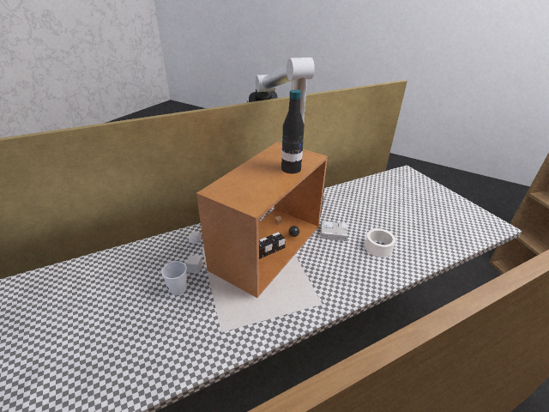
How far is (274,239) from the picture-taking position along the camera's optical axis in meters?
1.091

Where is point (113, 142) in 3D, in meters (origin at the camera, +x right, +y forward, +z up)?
(-0.527, 1.077, 0.209)

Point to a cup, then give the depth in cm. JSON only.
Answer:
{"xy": [174, 271], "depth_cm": 97.9}

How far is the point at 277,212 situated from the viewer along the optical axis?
1.291 meters

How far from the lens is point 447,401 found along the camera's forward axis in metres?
0.513

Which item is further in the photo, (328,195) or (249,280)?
(328,195)

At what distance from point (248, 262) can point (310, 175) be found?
398 millimetres

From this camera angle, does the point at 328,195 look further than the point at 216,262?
Yes

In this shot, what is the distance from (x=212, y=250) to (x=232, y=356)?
11.77 inches

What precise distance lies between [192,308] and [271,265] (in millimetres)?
273

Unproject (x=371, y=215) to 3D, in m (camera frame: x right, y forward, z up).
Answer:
(0.385, 1.302, -0.039)

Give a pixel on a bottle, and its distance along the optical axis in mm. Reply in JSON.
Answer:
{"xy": [292, 136], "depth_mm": 902}

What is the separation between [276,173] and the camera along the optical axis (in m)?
0.969

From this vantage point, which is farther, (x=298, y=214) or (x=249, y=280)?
(x=298, y=214)

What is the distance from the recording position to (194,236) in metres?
1.123

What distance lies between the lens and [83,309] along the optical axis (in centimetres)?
92.0

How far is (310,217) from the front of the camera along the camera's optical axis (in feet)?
4.018

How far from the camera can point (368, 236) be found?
112.5cm

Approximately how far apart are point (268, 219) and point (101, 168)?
0.605 meters

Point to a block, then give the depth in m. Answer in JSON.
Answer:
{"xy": [194, 263], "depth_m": 1.017}
